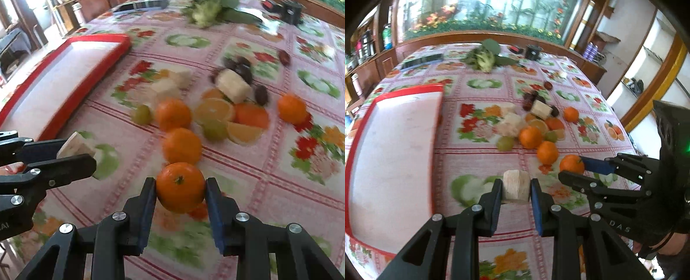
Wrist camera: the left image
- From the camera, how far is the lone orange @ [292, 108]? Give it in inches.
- 6.3 in
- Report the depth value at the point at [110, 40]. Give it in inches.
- 11.8 in
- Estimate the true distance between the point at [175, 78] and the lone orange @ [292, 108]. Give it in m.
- 0.141 m
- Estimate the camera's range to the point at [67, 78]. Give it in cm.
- 28.2 cm
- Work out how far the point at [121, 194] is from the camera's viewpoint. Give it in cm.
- 16.4 cm
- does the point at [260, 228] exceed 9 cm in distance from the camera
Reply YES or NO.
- NO
